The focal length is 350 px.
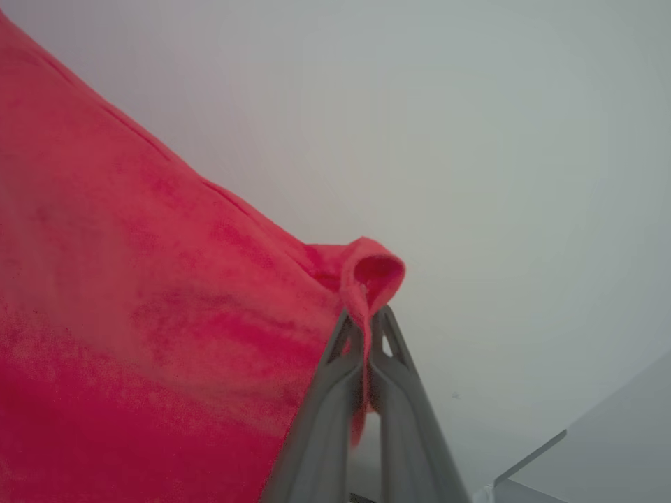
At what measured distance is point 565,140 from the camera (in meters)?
0.22

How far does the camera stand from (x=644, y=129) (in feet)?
0.82

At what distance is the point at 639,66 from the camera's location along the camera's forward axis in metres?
0.26

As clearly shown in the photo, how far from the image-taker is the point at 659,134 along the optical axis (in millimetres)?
251
